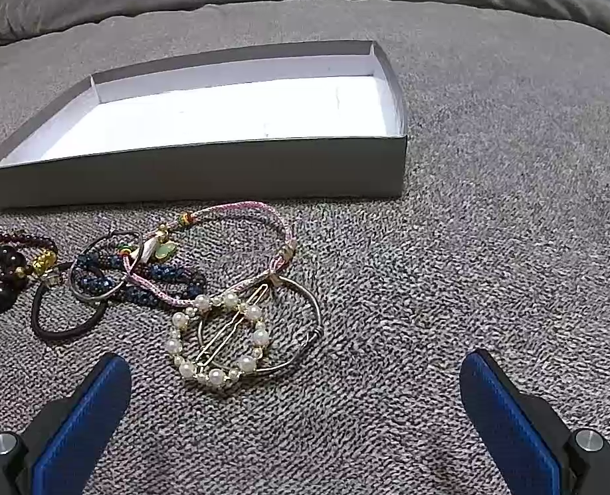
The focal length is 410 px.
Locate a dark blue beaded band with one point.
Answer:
[143,294]

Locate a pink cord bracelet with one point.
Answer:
[244, 225]

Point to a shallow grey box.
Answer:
(197, 172)

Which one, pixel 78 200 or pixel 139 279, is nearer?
pixel 139 279

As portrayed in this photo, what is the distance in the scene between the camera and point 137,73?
355 mm

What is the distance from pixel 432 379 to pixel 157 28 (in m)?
0.697

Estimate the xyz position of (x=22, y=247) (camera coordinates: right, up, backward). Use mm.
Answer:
(-176, 0, -211)

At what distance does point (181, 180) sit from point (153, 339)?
93 mm

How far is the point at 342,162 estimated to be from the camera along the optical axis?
201 millimetres

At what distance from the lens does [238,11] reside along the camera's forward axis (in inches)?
24.61

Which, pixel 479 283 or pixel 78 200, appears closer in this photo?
pixel 479 283

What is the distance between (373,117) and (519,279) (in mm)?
166

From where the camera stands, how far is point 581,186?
21.6 cm

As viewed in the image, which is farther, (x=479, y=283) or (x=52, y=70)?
(x=52, y=70)

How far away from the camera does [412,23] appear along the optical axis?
0.511m

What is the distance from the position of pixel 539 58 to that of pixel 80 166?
507mm

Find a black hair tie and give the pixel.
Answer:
(64, 321)

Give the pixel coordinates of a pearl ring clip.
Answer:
(220, 341)

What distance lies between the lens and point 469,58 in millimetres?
397

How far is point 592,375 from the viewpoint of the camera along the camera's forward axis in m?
0.138

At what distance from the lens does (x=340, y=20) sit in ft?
1.749

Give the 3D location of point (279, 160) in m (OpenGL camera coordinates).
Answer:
(-0.013, 0.044, -0.203)
